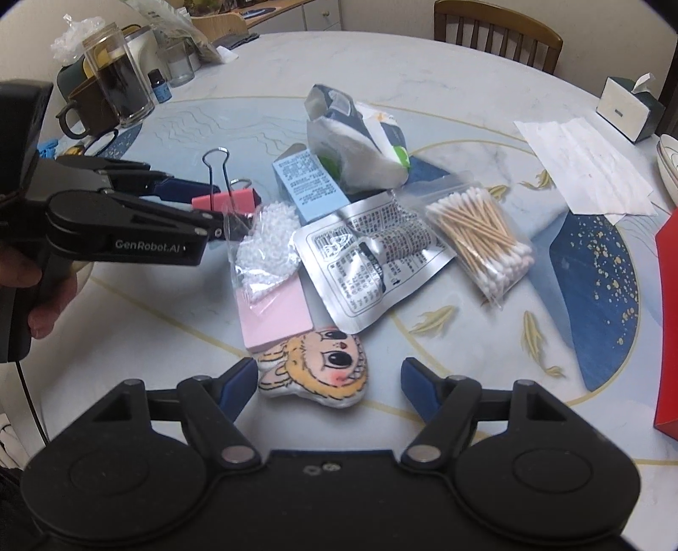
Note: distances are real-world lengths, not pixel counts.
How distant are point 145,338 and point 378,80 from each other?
38.8 cm

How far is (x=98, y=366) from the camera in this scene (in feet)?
0.624

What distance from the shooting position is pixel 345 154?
0.625 ft

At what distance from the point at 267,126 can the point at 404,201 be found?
196mm

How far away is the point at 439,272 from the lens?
0.200m

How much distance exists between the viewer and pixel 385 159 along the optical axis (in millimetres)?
192

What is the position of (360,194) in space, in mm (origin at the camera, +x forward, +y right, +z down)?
(214, 20, -67)

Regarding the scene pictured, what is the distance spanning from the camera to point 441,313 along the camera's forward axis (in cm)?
18.7

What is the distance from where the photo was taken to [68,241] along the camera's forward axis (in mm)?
100

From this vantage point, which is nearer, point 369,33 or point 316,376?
point 316,376

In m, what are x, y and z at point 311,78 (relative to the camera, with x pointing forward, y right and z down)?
(0.359, -0.028, -0.288)

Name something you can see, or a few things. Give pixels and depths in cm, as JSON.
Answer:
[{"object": "cartoon-face plush", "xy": [318, 369], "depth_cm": 13.6}]

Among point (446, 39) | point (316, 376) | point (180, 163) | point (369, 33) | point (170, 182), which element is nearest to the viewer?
point (316, 376)

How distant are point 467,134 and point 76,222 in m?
0.326

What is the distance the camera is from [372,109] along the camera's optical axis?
0.827ft

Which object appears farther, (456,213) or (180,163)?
(180,163)

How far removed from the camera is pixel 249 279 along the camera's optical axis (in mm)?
191

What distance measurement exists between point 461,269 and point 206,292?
17.6 centimetres
